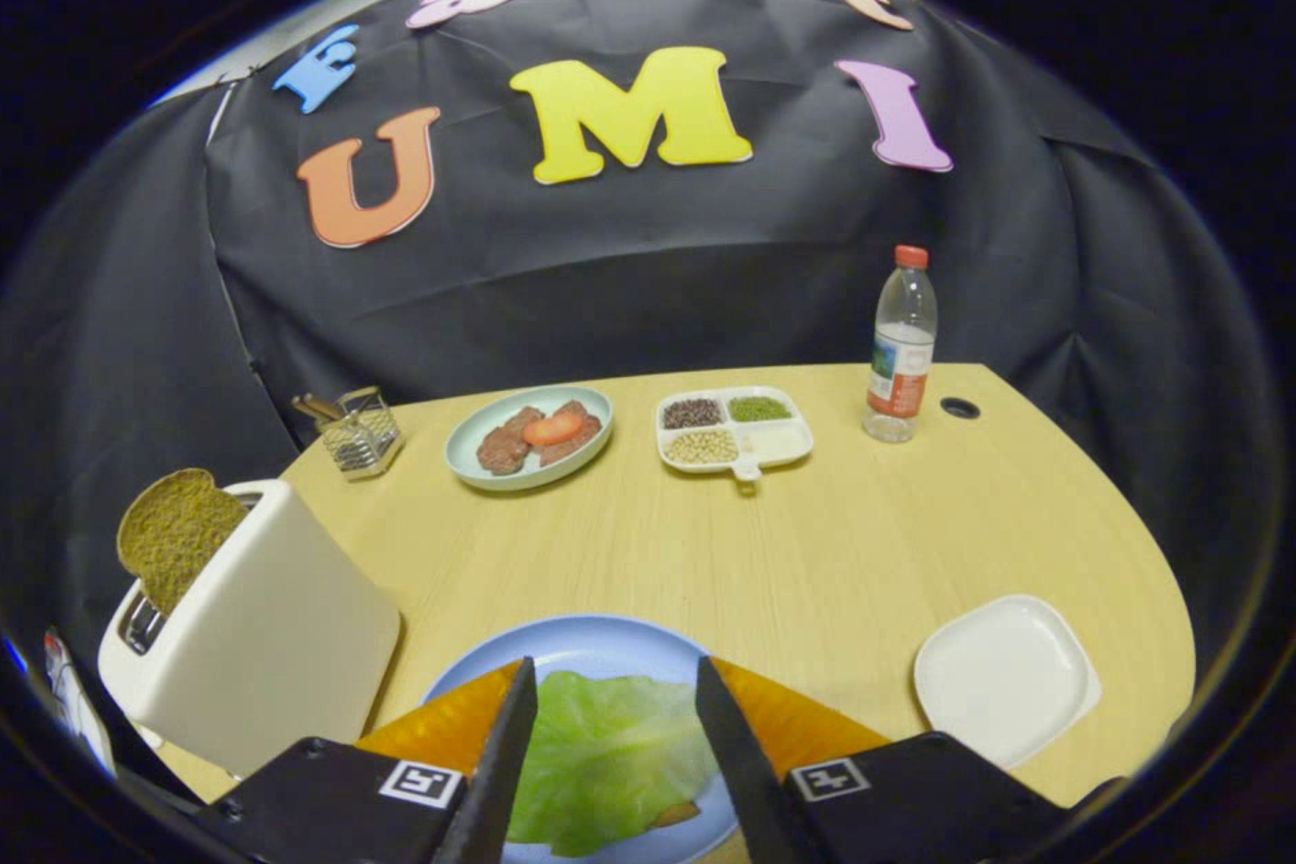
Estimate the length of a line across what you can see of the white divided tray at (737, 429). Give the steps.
Actual size ≈ 16.7 cm
Edges: (656, 439), (809, 429)
Apparent size = √((809 - 656)² + (439 - 429)²) = 153 px
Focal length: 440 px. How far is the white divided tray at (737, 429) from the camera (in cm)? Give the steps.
Distance from the camera = focal length · actual size / apparent size = 440 · 16.7 / 153 = 48.0 cm
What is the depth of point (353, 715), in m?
0.197
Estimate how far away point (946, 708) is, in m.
0.170
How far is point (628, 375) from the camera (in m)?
0.764
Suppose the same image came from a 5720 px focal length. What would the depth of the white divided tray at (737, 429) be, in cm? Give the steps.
Distance from the camera = focal length · actual size / apparent size = 5720 · 16.7 / 153 = 624.3 cm
